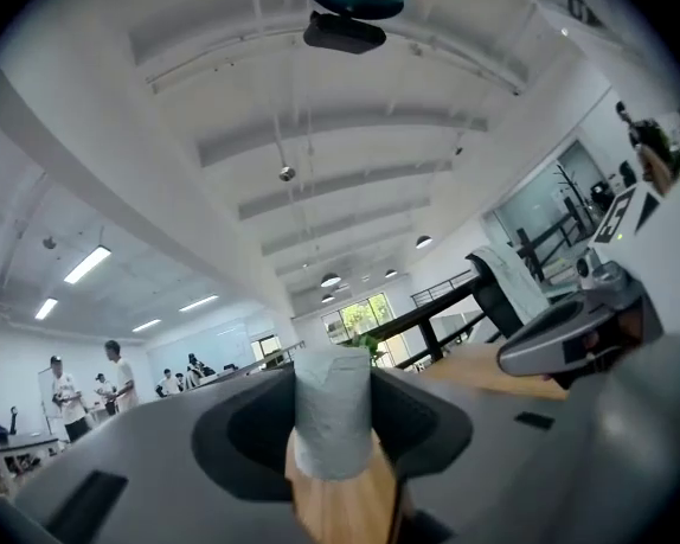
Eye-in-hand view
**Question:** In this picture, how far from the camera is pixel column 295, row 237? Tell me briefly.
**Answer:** The scene depth at pixel column 295, row 237 is 4.75m.

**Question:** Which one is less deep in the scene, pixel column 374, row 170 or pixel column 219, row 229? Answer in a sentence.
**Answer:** Between pixel column 374, row 170 and pixel column 219, row 229, the one that comes first in depth is pixel column 219, row 229.

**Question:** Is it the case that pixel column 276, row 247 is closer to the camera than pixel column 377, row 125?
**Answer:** No.

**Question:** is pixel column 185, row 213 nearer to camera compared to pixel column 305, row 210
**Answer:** Yes.

